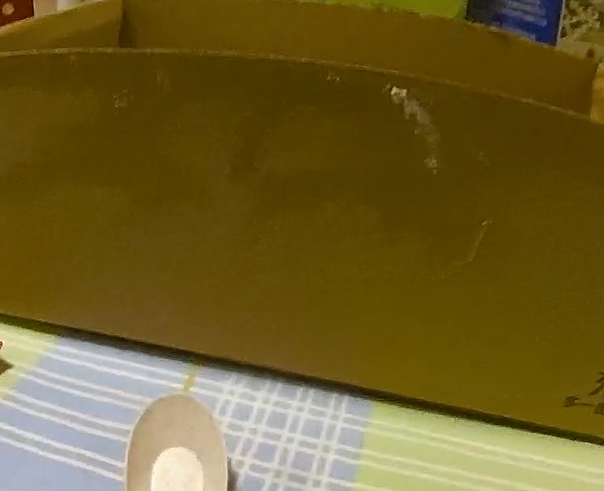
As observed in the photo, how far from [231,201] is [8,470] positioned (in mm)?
129

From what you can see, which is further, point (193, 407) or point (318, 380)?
point (318, 380)

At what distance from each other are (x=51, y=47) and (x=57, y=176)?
13.2 centimetres

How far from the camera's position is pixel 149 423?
0.188m

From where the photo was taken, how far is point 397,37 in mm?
368

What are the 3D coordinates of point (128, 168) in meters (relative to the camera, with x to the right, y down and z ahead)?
(-0.062, -0.030, 0.207)

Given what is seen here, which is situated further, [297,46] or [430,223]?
[297,46]

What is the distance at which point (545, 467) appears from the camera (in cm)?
21.8

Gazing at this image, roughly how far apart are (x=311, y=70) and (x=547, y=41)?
349 mm

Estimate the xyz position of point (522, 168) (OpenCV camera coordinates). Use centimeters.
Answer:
(7.3, -2.7, 18.2)

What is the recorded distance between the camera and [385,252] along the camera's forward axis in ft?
0.678

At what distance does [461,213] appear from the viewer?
0.194 meters

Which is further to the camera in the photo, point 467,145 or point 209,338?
point 209,338

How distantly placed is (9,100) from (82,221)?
5.8 centimetres

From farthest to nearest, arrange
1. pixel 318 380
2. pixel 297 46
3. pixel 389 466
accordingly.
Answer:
1. pixel 297 46
2. pixel 318 380
3. pixel 389 466

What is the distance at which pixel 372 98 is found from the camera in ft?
0.593

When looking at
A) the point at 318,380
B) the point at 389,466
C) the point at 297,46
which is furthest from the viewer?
the point at 297,46

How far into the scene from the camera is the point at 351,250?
0.209 metres

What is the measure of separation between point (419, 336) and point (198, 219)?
9.4 centimetres

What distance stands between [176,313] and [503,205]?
13.7 cm

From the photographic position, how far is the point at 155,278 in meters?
0.230

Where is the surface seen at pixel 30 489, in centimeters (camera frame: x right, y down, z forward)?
(-9.5, 8.5, 17.6)

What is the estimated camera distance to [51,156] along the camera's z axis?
0.209 meters
